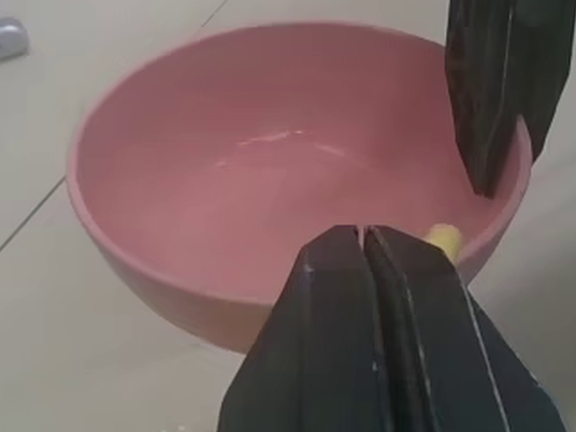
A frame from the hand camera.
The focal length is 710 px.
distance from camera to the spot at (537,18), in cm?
Depth: 18 centimetres.
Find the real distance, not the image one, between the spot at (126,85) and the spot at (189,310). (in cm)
Close to 8 centimetres.
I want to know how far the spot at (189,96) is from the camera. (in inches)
It's about 9 inches away.
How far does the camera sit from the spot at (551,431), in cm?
About 6 centimetres.
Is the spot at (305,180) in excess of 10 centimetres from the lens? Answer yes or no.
Yes
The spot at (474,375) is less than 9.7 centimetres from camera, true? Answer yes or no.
Yes
